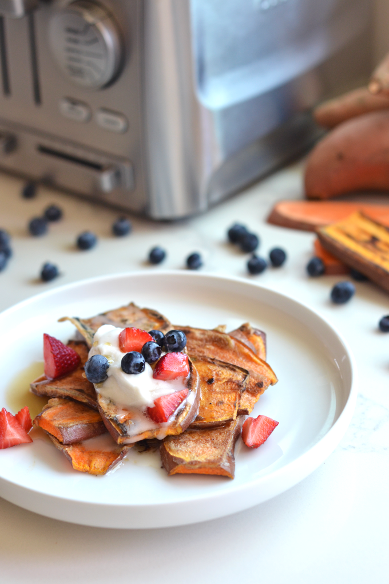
Check whether the strawberry slice at (58, 357) measures more than 1 centimetre from side to side. (Y/N) Answer: Y
I want to know how far the sweet potato toast slice at (120, 320) is from the camera. Report lengths in centimeters. Answer: 57.9 centimetres
What would the stack of sweet potato slice at (214, 414) measure tip to tip, in centimeters? Answer: 14.3 centimetres
